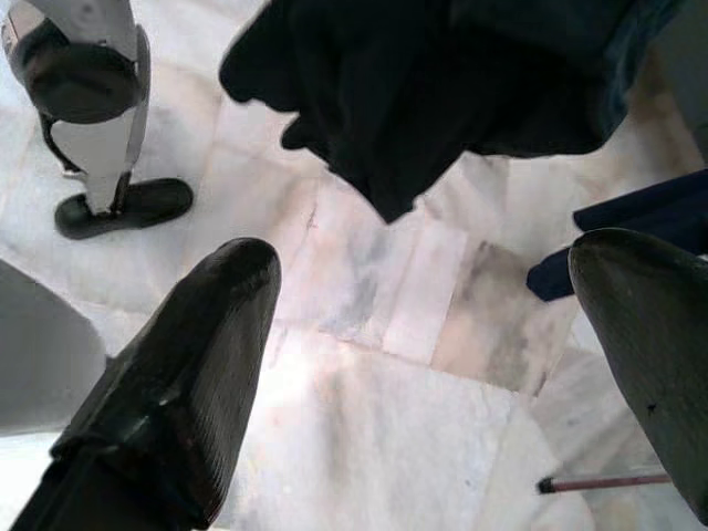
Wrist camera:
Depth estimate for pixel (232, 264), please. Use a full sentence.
Pixel (232, 264) appears at a camera distance of 7.9 centimetres.
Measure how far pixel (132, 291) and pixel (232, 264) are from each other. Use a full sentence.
The vector from pixel (132, 291) to pixel (232, 264) has a length of 64.1 centimetres.
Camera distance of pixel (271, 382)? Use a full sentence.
Looking through the camera, pixel (271, 382) is about 70.5 centimetres away.
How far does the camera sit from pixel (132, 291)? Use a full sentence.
Pixel (132, 291) sits 64.2 centimetres from the camera.
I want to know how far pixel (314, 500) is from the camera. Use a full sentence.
The camera depth at pixel (314, 500) is 69.4 centimetres.
